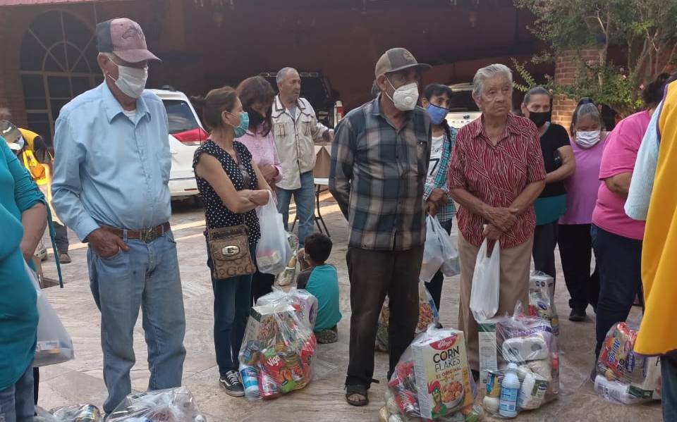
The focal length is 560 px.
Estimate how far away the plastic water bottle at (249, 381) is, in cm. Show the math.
Edge pixels: (246, 364), (253, 398)
Real span ≈ 20.7 cm
Span in the image = √((253 - 246)² + (398 - 364)²) = 35 px
Distance = focal length × real span / span in the image = 560 × 20.7 / 35 = 331.2 cm
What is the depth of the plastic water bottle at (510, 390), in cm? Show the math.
Edge pixels: (512, 362), (507, 418)
Real span ≈ 30.5 cm
Span in the image = √((512 - 507)² + (418 - 362)²) = 56 px
Distance = focal length × real span / span in the image = 560 × 30.5 / 56 = 305.0 cm
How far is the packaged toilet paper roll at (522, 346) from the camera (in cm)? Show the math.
Edge pixels: (501, 353), (548, 344)
Real span ≈ 26.7 cm
Span in the image = √((548 - 501)² + (353 - 344)²) = 48 px
Distance = focal length × real span / span in the image = 560 × 26.7 / 48 = 311.5 cm
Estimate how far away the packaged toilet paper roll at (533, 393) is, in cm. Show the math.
Edge pixels: (530, 372), (530, 410)
Real span ≈ 20.9 cm
Span in the image = 410 - 372 = 38 px
Distance = focal length × real span / span in the image = 560 × 20.9 / 38 = 308.0 cm
